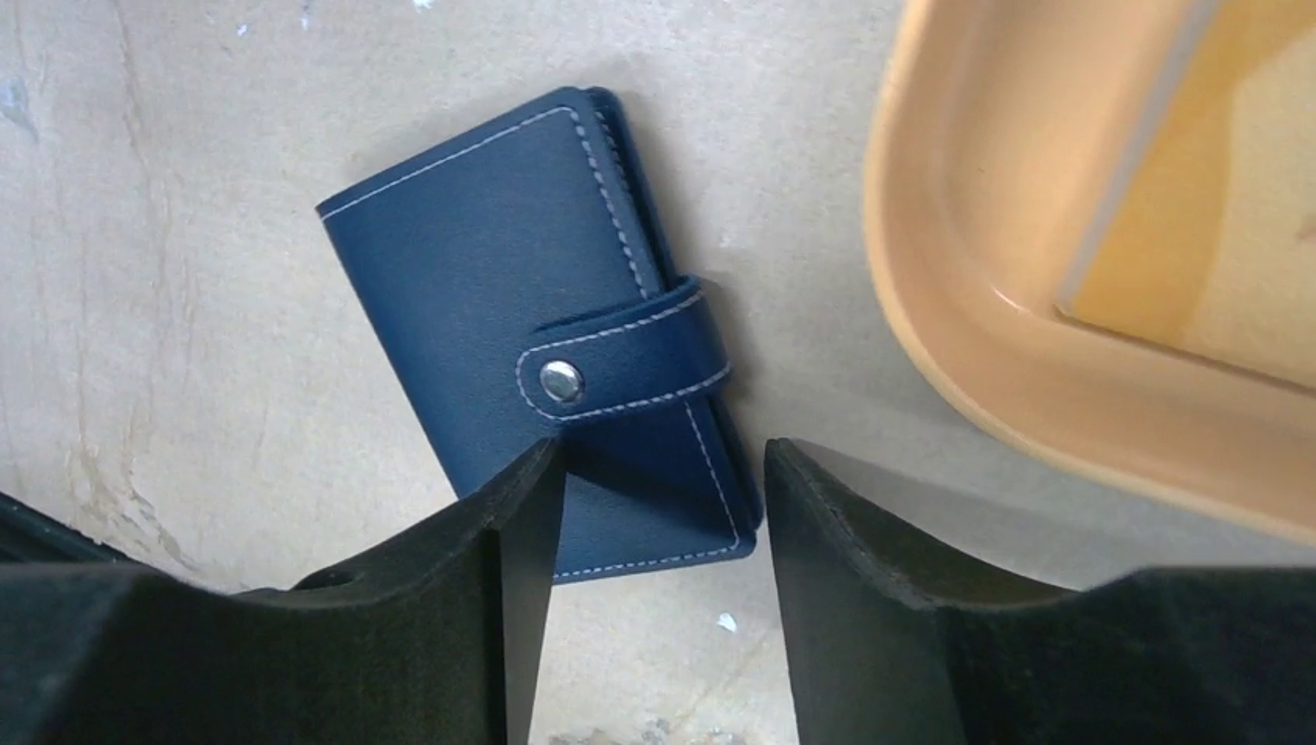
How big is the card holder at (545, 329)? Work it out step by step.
Physical size ≈ 10.1 cm
Edge pixels: (459, 137), (655, 568)
Size in the image = √((655 − 459)² + (568 − 137)²) = 473 px
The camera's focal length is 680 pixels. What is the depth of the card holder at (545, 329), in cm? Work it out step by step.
Depth = focal length × physical size / size in the image = 680 × 10.1 / 473 = 14.5 cm
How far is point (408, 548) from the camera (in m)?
0.086
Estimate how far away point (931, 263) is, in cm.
11.4
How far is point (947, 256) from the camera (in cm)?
11.7
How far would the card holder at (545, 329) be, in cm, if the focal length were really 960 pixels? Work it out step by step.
Depth = focal length × physical size / size in the image = 960 × 10.1 / 473 = 20.5 cm
